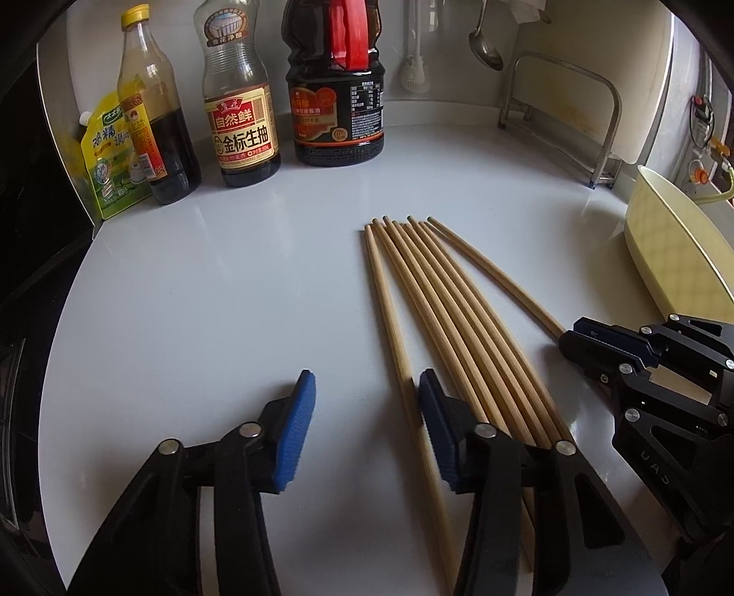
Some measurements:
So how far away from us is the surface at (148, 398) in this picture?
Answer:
It's roughly 120 mm from the lens.
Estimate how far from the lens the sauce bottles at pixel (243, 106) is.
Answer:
183 mm or so.
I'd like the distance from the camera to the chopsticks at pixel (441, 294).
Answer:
The depth is 158 mm.
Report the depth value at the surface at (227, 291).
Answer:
The depth is 166 mm.
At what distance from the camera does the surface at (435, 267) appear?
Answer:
Maybe 171 mm.
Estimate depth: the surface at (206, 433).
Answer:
It's roughly 112 mm from the lens.
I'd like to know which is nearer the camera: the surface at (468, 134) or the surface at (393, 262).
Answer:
Closer: the surface at (393, 262)
